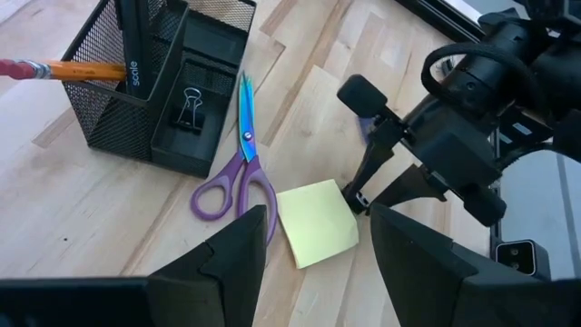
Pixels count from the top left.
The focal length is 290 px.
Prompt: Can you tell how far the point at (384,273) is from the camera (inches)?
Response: 3.7in

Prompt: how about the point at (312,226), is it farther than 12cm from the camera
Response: yes

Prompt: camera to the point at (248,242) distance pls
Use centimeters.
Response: 7.7cm

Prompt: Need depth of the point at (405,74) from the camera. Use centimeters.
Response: 47.7cm

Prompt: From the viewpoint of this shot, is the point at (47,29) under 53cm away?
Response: yes

